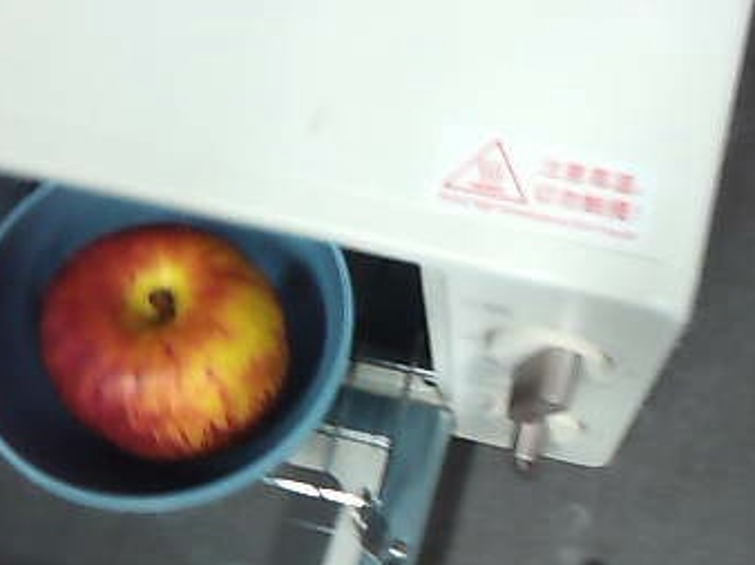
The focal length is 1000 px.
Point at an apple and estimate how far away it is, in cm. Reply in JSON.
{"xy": [161, 324], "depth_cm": 28.8}
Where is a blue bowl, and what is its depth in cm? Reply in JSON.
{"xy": [18, 409], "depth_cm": 28.9}
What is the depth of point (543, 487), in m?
0.435
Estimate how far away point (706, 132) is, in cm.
21.1
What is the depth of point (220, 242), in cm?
30.6
